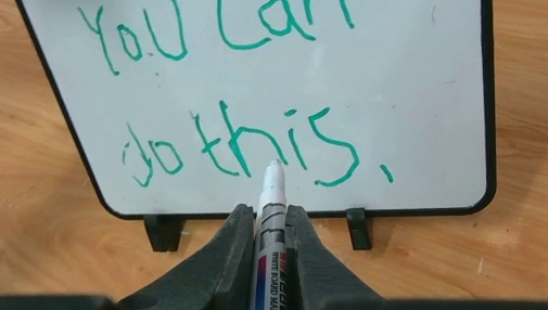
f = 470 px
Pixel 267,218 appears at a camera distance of 13.4 cm.
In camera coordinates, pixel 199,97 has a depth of 31.4 cm.
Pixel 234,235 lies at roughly 11.5 cm from the camera.
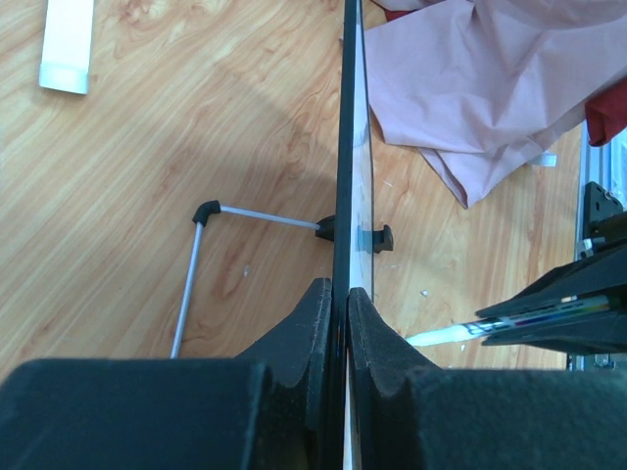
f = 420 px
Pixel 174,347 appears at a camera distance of 29.4 cm.
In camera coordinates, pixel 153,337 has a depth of 29.3 cm.
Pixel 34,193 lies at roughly 29.8 cm from the camera.
